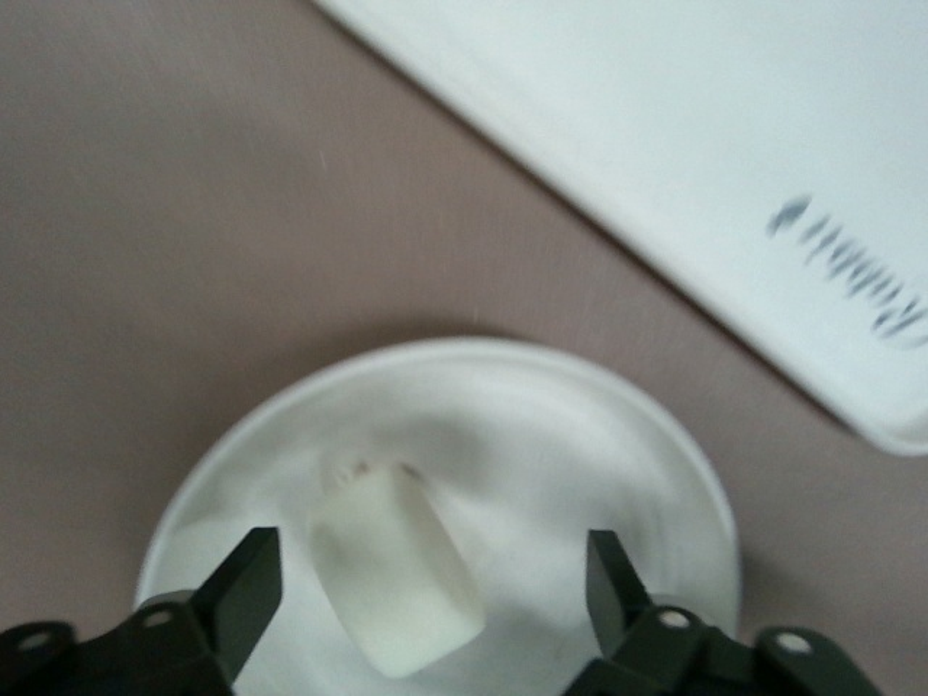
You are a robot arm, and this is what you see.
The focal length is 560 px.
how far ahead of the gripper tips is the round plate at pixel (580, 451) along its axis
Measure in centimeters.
roughly 3.2 centimeters
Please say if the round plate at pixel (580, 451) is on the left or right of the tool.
right
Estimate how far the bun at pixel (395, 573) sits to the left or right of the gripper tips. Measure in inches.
left: 0.4 inches
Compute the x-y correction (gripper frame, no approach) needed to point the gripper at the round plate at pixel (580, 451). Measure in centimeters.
right: 4.9 centimeters and up: 2.6 centimeters
